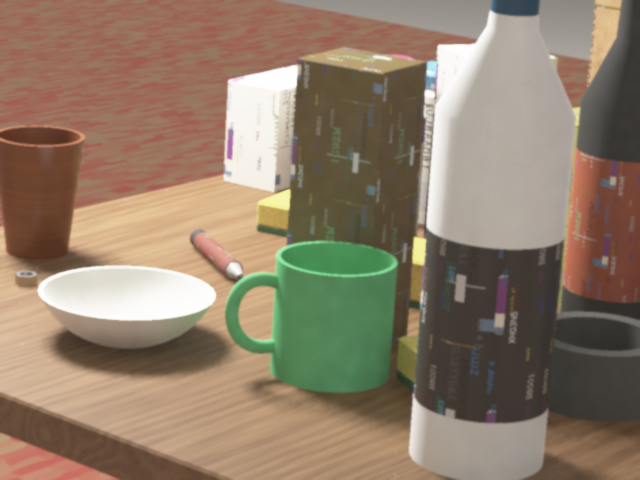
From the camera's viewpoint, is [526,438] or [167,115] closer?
[526,438]

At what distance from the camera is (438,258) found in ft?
4.194

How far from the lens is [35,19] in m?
6.969

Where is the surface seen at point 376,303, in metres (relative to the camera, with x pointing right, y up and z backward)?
(0.040, -0.045, -1.435)

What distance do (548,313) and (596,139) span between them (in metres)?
0.283

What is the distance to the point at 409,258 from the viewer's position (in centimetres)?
155.1

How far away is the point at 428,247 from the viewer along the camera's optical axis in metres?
1.290

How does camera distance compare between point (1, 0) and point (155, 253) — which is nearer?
point (155, 253)

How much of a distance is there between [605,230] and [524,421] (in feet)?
0.952

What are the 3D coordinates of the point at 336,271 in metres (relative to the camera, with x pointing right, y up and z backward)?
(0.012, -0.023, -1.505)

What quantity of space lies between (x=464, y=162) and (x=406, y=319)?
33.6cm

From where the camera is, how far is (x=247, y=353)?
1.511 m

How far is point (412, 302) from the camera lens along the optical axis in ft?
5.384

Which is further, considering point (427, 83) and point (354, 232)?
point (427, 83)

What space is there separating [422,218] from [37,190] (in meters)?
0.377

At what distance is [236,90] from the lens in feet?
6.473

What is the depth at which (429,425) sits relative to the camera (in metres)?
1.306
